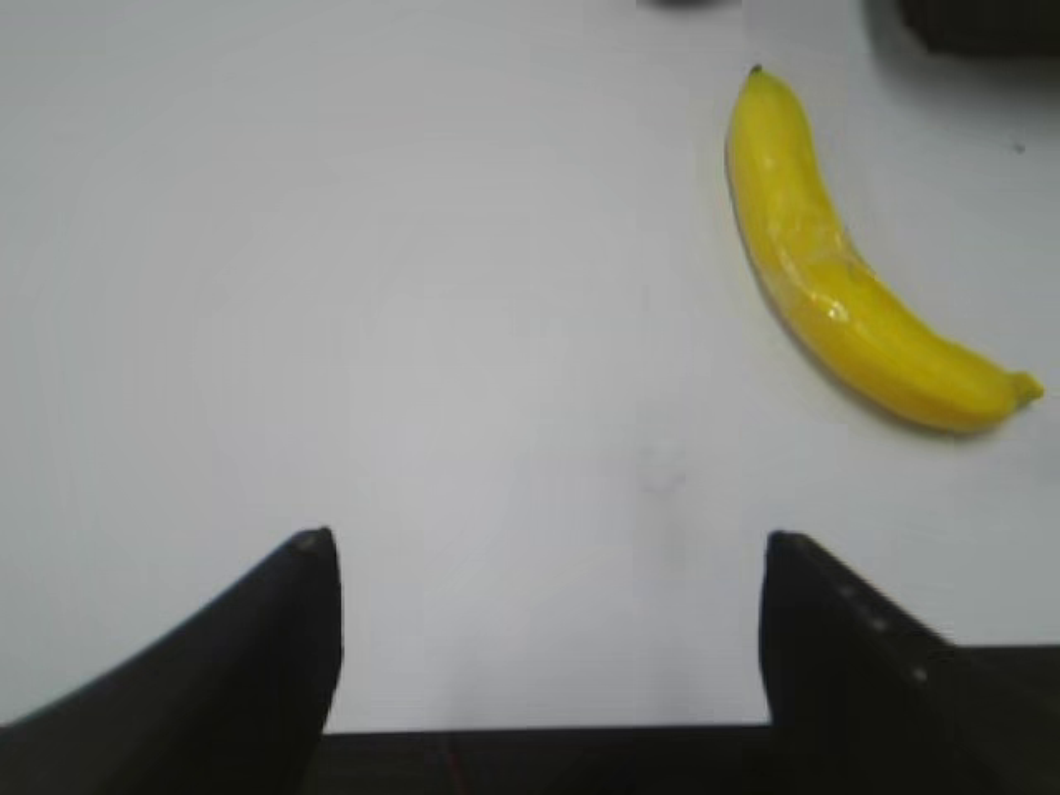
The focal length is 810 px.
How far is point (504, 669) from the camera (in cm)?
30.8
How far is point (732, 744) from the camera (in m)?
0.304
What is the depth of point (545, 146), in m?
0.390
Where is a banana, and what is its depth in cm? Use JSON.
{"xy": [845, 274], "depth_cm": 33.4}
